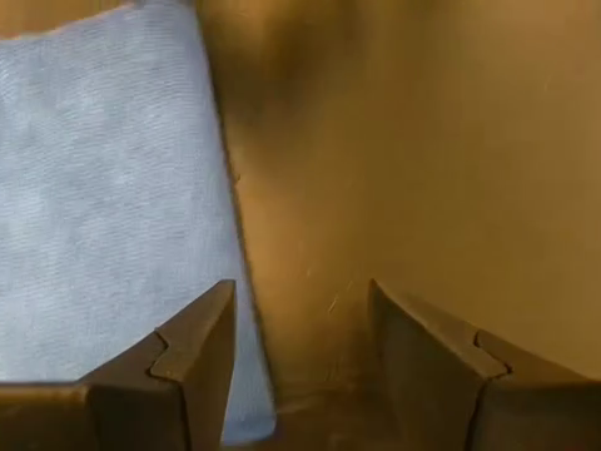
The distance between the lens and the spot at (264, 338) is 5.2 inches.
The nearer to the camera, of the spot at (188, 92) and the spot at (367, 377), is the spot at (367, 377).
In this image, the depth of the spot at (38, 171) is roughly 5.7 inches.
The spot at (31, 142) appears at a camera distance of 5.8 inches.
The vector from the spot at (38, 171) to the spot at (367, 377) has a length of 5.4 inches.
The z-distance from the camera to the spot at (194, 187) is 5.6 inches.
